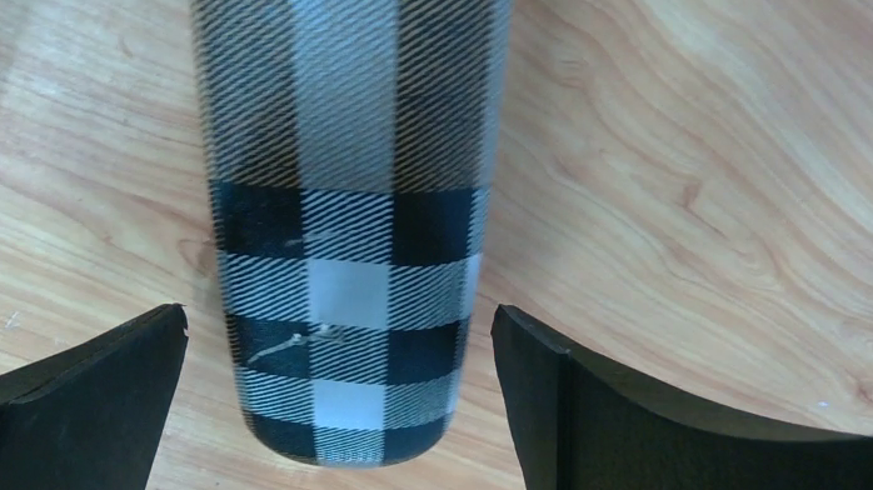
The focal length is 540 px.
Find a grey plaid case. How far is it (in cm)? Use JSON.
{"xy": [353, 36], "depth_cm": 9.6}
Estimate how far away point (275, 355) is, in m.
0.13
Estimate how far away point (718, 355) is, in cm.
18.5
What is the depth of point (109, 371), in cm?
10.5
